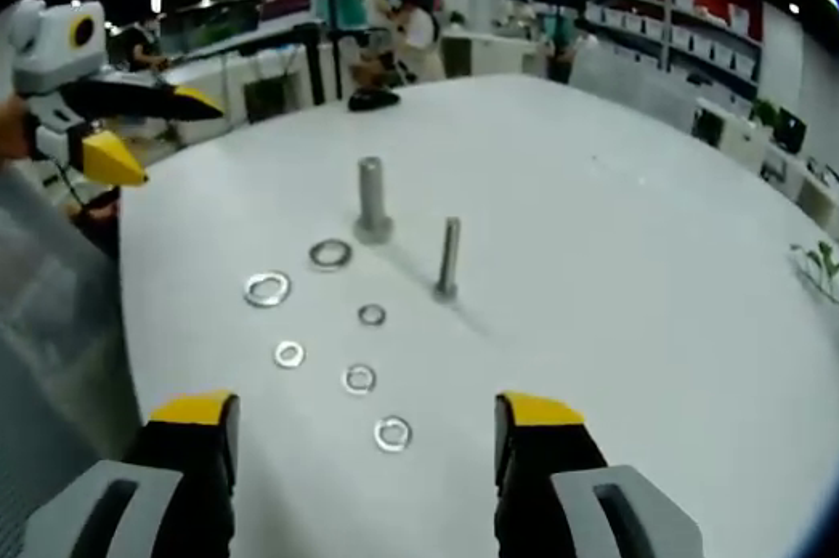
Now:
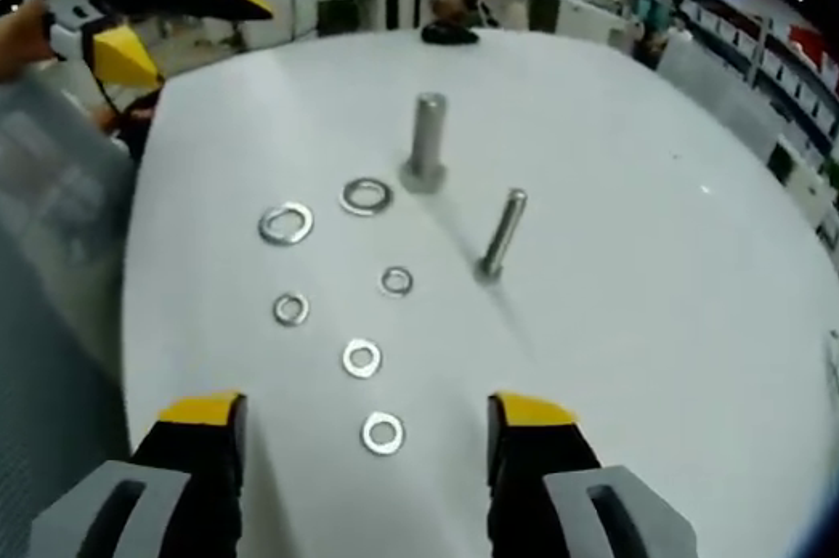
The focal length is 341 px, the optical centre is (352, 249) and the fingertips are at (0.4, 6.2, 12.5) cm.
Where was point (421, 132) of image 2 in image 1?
[366, 192]
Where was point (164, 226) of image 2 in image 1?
[156, 307]
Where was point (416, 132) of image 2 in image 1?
[362, 193]
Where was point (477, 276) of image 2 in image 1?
[436, 297]
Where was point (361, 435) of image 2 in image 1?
[373, 440]
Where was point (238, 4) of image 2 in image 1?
[192, 105]
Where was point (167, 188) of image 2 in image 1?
[150, 274]
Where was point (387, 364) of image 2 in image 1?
[380, 380]
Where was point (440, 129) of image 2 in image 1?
[381, 186]
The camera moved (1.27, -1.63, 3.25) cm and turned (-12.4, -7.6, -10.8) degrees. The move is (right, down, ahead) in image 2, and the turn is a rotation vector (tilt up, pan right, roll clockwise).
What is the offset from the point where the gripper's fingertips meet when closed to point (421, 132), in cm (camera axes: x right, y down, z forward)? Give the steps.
Match in image 1: (366, 192)
Lens distortion: too large to triangulate
Depth by eye ≈ 19.8 cm
Right of the camera ≈ 4.2 cm
Down from the camera ≈ -7.2 cm
From the fingertips = (right, down, depth) − fingertips = (4.2, -7.2, 19.8) − (0.4, 6.2, 12.5) = (3.8, -13.4, 7.3) cm
Between the fingers? no
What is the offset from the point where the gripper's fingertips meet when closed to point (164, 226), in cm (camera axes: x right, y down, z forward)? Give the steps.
Match in image 1: (156, 307)
Lens distortion: too large to triangulate
Depth by eye ≈ 21.6 cm
Right of the camera ≈ -13.3 cm
Down from the camera ≈ -1.6 cm
From the fingertips = (right, down, depth) − fingertips = (-13.3, -1.6, 21.6) − (0.4, 6.2, 12.5) = (-13.7, -7.8, 9.1) cm
Between the fingers? no
